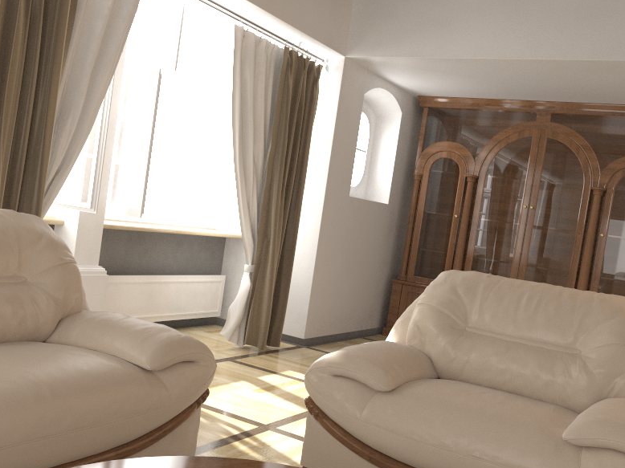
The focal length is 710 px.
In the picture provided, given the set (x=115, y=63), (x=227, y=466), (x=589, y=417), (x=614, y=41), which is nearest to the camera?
(x=227, y=466)

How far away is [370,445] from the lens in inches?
101

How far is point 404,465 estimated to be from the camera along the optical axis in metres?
2.51

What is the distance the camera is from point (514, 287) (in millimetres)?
3064

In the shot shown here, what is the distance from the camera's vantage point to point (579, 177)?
19.8 feet

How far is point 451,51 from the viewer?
516 cm

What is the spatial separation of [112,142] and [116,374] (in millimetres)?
2394

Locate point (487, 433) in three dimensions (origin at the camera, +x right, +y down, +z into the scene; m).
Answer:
(0.58, 0.67, 2.36)

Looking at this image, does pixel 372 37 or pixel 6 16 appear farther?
pixel 372 37

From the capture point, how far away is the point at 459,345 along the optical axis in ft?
9.69

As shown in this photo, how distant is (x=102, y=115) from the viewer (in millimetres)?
4034

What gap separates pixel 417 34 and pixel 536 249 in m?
2.18

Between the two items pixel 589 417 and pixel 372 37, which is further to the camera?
pixel 372 37

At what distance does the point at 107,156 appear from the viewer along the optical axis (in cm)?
434

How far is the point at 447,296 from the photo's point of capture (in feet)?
10.2

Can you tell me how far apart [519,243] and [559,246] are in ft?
1.11

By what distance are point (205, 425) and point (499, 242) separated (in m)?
3.83

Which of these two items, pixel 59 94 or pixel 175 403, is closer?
pixel 175 403

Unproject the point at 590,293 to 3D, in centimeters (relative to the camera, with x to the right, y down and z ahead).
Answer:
(116, 25, 298)

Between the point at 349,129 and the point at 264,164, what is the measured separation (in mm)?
975

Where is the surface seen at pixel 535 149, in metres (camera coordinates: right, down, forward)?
(1.94, -0.73, 6.24)

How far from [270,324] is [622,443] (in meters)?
3.50

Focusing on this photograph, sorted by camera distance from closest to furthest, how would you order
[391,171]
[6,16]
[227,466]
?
[227,466] → [6,16] → [391,171]
